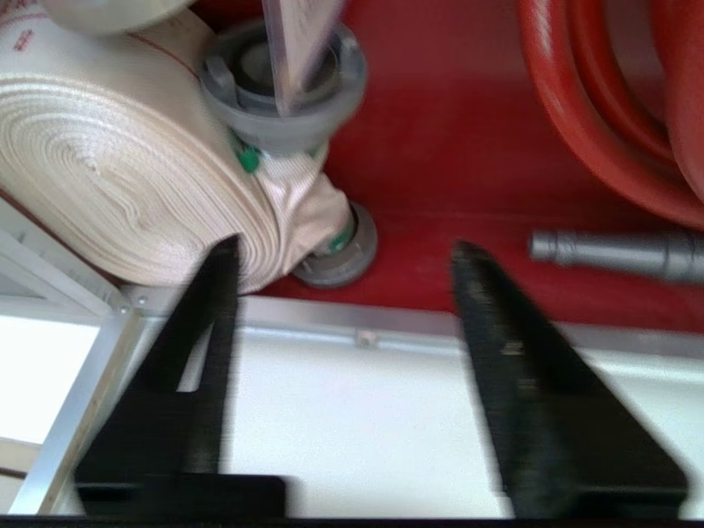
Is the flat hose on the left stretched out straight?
No, the flat hose on the left is rolled up into a coil.

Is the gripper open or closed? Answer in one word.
Open

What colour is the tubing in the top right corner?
The tubing in the top right corner is red.

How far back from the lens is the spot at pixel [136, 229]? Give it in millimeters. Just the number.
395

